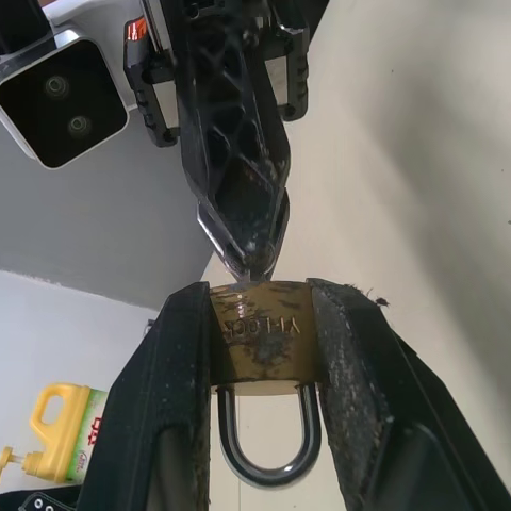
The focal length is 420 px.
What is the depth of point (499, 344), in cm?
16.3
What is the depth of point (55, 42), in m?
0.140
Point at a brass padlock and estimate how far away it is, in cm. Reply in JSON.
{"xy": [265, 351], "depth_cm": 8.7}
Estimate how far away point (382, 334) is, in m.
0.070
